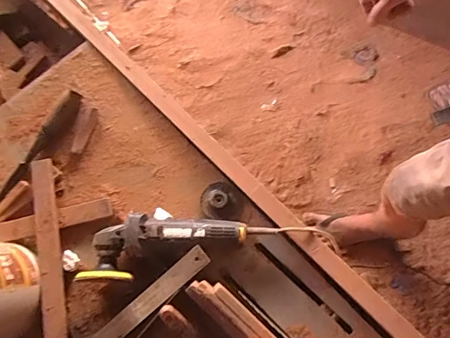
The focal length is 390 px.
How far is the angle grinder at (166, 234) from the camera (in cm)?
70.0
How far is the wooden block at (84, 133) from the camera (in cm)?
80.9
